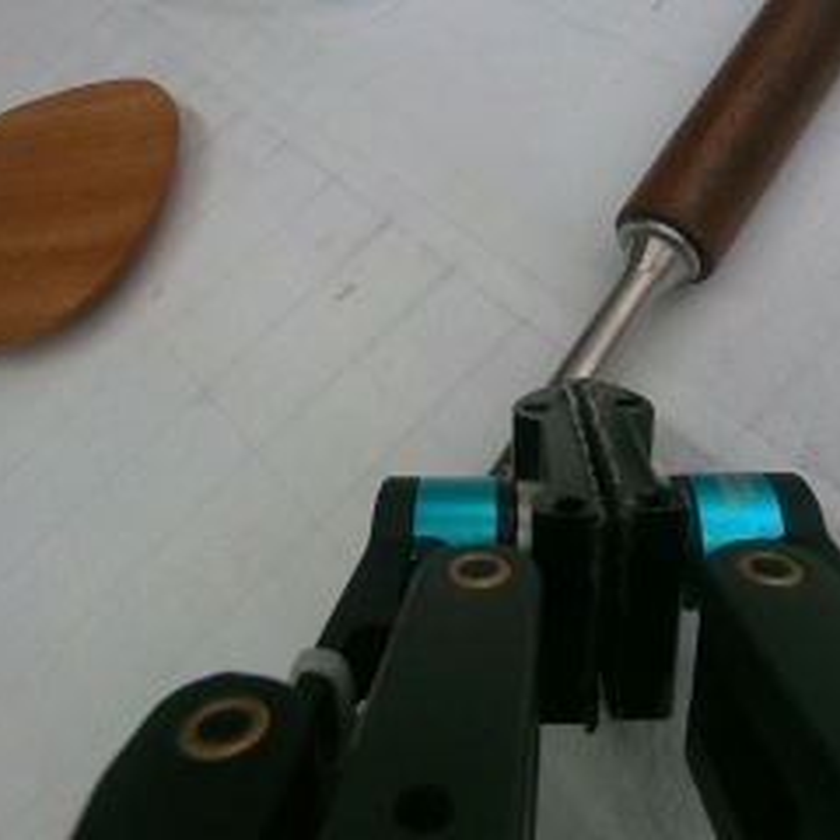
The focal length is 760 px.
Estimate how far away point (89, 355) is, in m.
0.15
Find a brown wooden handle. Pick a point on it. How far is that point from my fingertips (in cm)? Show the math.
Where the fingertips would meet: at (558, 462), depth ≈ 11.2 cm
Brown wooden handle: at (705, 183), depth ≈ 11.6 cm
Ahead = object depth - fingertip depth = 11.6 - 11.2 = 0.4 cm
Right of the fingertips ≈ 2.3 cm
Down from the fingertips ≈ -4.2 cm
Distance = √(ahead² + right² + down²) = √(0.4² + 2.3² + (-4.2)²) = 4.8 cm
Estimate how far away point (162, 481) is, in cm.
13.3
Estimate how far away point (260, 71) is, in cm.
18.1
